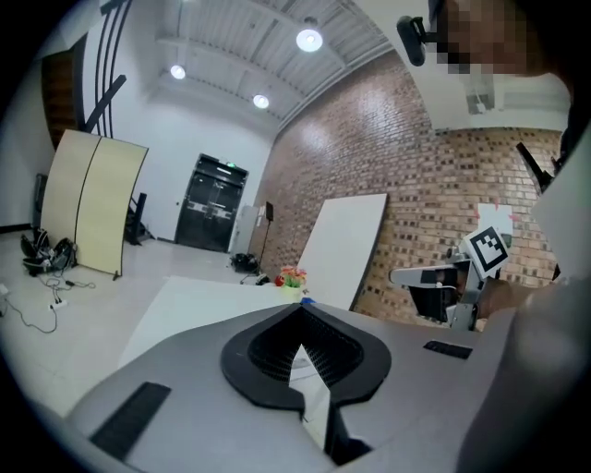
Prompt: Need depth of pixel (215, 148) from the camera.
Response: Approx. 13.6 feet.

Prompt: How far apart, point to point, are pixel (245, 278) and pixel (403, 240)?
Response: Approx. 9.4 feet.

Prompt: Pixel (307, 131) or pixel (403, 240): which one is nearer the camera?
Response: Pixel (403, 240).

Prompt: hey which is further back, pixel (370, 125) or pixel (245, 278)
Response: Pixel (245, 278).

